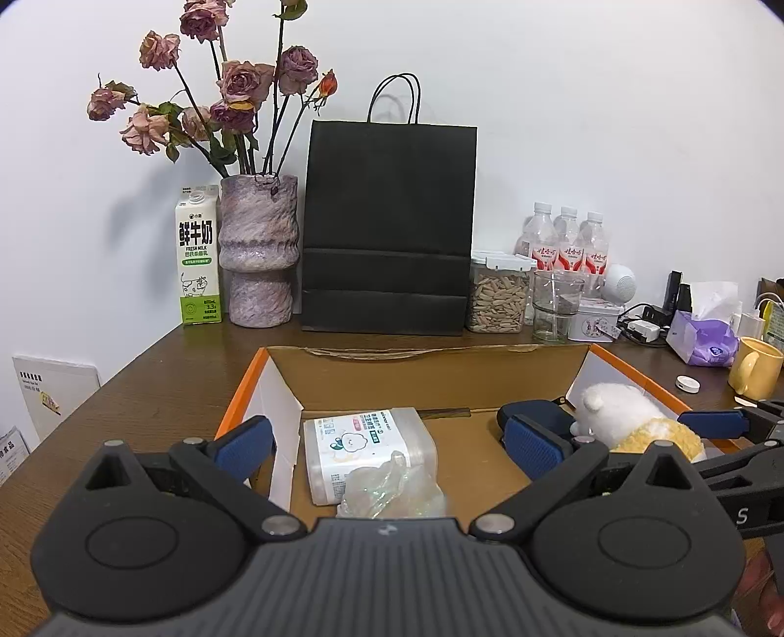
Query: is the black paper bag at pixel <389, 230> over 40 centimeters wide
Result: no
Query: Depth estimate for the brown wooden desk at pixel <161, 372>, please. (Unit: centimeters) Leave out the unit.
Result: 39.1
Query: What's the distance to the black paper bag at pixel <389, 230> from the camera position in centimeters? Leave out the unit.
Result: 52.6
